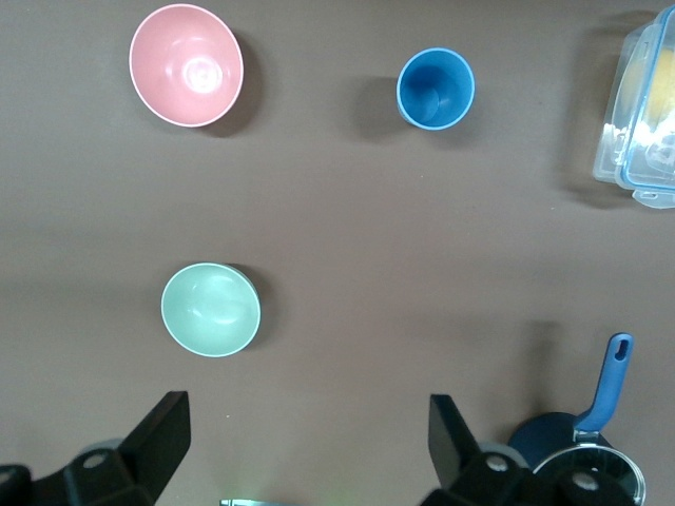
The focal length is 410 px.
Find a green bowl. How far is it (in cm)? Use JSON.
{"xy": [209, 299], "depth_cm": 59.8}
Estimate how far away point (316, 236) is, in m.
0.578
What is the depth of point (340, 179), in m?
0.559
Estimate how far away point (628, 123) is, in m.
0.487
